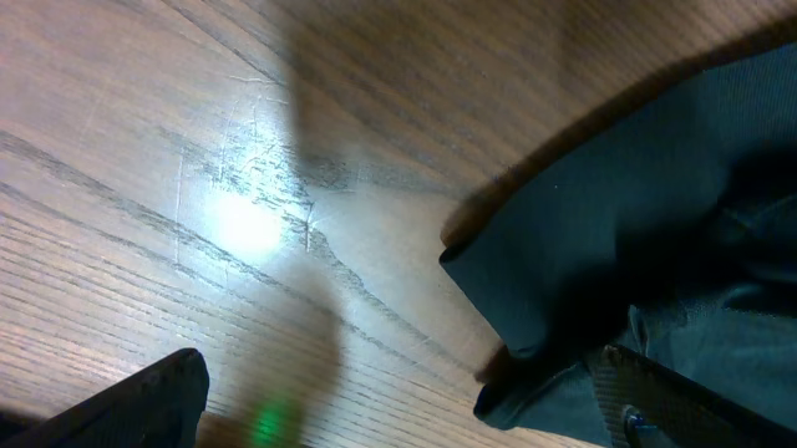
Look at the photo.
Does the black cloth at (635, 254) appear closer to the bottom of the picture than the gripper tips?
No
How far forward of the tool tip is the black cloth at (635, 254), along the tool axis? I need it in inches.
About 3.3 inches
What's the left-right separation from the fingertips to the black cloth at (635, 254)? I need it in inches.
Right 4.1 inches
